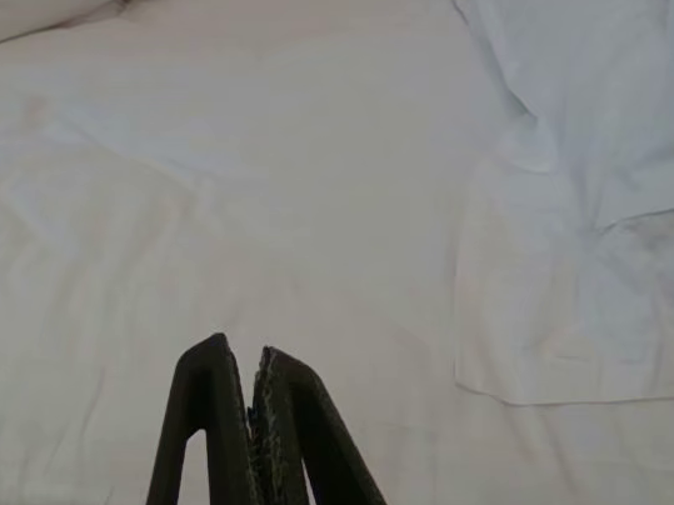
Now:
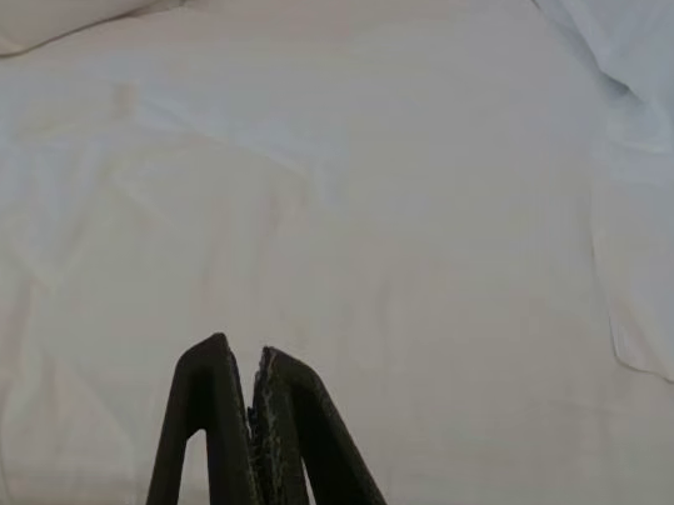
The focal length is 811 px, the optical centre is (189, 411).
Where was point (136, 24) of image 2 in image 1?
[64, 34]
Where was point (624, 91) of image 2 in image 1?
[523, 108]
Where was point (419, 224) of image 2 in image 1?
[289, 241]
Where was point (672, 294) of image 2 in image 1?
[522, 315]
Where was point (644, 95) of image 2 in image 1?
[536, 113]
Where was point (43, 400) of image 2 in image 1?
out of view
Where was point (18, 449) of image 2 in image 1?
out of view
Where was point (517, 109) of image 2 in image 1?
[415, 125]
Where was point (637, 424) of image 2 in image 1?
[467, 447]
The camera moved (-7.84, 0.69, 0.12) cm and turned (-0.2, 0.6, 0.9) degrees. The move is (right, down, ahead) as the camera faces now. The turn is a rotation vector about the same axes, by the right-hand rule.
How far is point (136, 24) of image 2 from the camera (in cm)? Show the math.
In image 1: (64, 34)
Lens distortion: small
With the camera's turn undone = (64, 34) rotated by (0.2, -0.6, -0.9) degrees = (49, 32)
Shift in x = 49 − 136 = -87 px
Pixels from centre = 49 − 189 = -140 px
Depth = (focal length × move right − pixels from centre × move ahead) ÷ shift = (811 × (-7.84) − (-140) × 0.12) ÷ (-87) = (-6358.24 − (-16.8)) ÷ (-87) = -6341.44 ÷ (-87) = 72.9 cm
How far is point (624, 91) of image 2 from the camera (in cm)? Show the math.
In image 1: (523, 108)
Lens distortion: small
With the camera's turn undone = (523, 108) rotated by (0.2, -0.6, -0.9) degrees = (509, 101)
Shift in x = 509 − 624 = -115 px
Pixels from centre = 509 − 189 = 320 px
Depth = (focal length × move right − pixels from centre × move ahead) ÷ shift = (811 × (-7.84) − 320 × 0.12) ÷ (-115) = (-6358.24 − 38.4) ÷ (-115) = -6396.64 ÷ (-115) = 55.6 cm
